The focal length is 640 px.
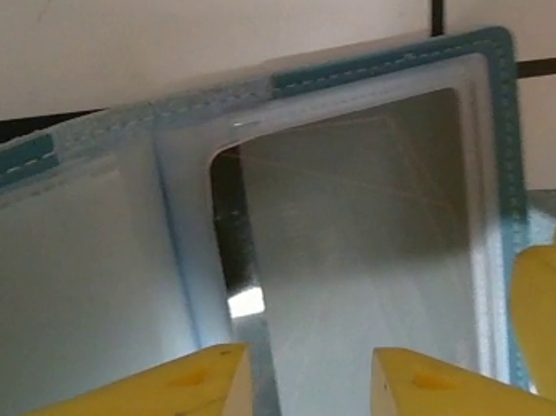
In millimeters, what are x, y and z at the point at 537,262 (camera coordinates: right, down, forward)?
(45, 9, 109)

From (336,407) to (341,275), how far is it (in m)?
0.029

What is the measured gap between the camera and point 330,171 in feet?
0.391

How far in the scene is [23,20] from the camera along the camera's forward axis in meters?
0.097

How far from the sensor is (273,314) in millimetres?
121

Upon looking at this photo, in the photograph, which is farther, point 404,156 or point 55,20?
point 404,156

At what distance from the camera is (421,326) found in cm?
14.0

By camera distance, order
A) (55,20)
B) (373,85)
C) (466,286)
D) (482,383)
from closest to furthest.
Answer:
(482,383) < (55,20) < (373,85) < (466,286)

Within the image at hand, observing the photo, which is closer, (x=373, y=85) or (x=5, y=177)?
(x=5, y=177)

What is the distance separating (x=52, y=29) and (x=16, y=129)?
17 mm

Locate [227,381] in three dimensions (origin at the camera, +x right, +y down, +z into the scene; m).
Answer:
(-0.006, 0.021, 0.080)

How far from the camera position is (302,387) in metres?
0.128

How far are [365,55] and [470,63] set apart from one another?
0.081 ft

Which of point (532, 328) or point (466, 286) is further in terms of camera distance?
point (466, 286)

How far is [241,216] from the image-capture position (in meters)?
0.115

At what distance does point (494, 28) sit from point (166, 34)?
7.2 centimetres

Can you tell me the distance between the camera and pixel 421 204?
0.132 meters

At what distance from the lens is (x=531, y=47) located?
14.2 centimetres

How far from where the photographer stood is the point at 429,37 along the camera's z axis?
0.129 m

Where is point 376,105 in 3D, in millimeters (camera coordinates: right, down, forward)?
(19, -20, 121)

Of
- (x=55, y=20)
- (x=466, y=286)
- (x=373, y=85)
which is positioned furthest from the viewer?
(x=466, y=286)

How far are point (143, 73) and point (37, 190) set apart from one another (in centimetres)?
2.6

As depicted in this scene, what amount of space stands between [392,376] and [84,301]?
0.170 feet
